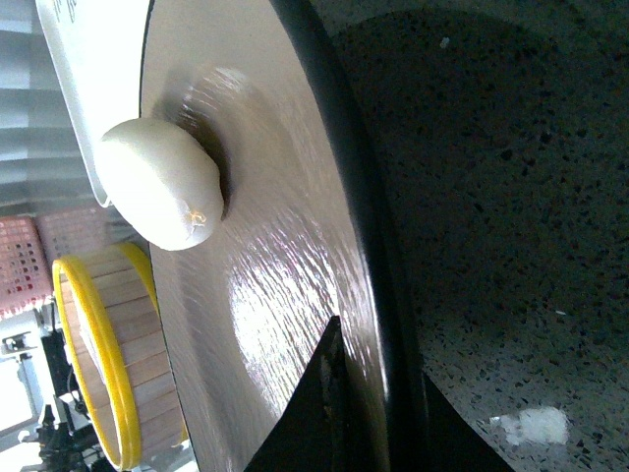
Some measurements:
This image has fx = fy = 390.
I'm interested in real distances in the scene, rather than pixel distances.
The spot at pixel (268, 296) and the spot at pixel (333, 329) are 56 millimeters apart.
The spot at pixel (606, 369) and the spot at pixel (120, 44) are 336 millimeters apart.
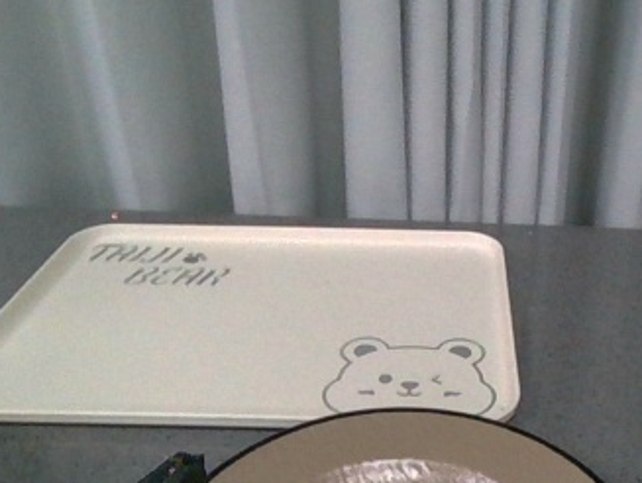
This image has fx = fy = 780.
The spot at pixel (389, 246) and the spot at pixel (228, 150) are 180 millimeters apart.
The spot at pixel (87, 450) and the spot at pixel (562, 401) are 291 millimeters apart.
